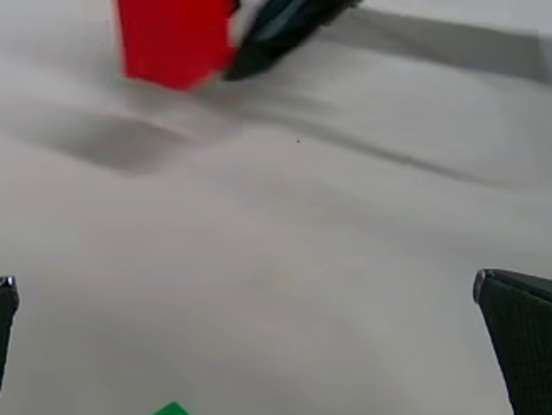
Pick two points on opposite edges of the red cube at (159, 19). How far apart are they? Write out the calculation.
True span ≈ 4.4 cm
Endpoints: (116, 19), (230, 19)
Span in the image = 230 − 116 = 114 px
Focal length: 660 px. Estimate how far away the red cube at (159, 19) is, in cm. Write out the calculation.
Distance from the camera = focal length × true span ÷ span in the image = 660 × 4.4 ÷ 114 = 25.5 cm
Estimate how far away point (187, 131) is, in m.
0.30
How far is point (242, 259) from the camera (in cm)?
23.0
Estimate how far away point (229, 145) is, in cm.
28.9
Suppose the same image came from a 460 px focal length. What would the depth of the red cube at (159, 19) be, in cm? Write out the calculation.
Distance from the camera = focal length × true span ÷ span in the image = 460 × 4.4 ÷ 114 = 17.8 cm
